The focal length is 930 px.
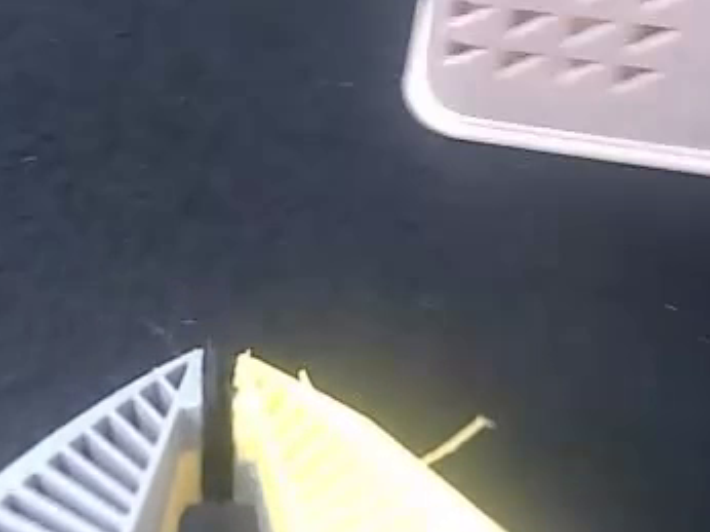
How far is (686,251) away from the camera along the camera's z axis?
10.53 inches

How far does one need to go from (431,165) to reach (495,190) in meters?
0.020

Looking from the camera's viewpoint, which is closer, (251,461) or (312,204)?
(251,461)

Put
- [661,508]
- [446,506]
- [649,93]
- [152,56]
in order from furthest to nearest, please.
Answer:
1. [152,56]
2. [649,93]
3. [661,508]
4. [446,506]

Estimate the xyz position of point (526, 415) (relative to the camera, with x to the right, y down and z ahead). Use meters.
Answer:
(0.043, 0.038, 0.243)

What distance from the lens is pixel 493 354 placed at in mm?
252

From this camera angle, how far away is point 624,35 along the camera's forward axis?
243 mm

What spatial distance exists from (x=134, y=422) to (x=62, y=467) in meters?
0.015

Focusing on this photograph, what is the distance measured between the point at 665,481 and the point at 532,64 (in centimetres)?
11.3

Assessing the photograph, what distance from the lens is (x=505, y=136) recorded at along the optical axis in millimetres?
282

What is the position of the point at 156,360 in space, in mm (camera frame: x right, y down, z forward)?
(-53, 25, 250)

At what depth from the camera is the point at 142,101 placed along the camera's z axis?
0.294 meters

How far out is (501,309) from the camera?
25.8 centimetres

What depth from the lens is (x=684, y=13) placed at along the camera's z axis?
0.233m

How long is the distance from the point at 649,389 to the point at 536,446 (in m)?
0.034

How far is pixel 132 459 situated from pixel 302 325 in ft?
0.476

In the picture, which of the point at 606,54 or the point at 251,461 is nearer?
the point at 251,461

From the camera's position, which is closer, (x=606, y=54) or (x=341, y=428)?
(x=341, y=428)

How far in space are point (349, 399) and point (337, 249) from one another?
0.149ft

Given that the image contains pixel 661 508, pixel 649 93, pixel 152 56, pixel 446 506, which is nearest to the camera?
pixel 446 506

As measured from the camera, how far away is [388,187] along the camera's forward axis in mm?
278

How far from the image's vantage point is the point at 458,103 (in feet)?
0.919

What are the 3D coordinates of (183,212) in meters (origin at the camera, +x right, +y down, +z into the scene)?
(-0.051, -0.016, 0.273)
